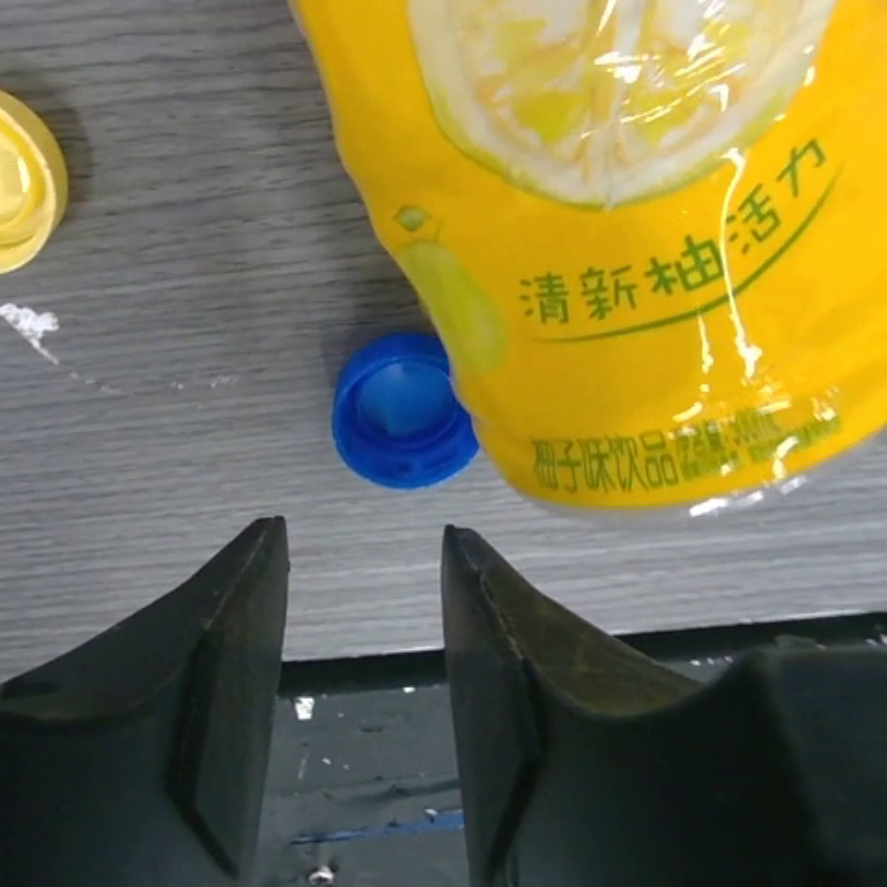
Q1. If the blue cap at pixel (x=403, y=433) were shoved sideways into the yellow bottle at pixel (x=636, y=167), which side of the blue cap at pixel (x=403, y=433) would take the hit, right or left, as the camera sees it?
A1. right

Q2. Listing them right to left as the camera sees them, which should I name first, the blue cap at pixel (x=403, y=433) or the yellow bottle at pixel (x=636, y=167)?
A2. the yellow bottle

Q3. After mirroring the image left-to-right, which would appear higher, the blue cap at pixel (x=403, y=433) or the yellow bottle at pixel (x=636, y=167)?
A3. the yellow bottle

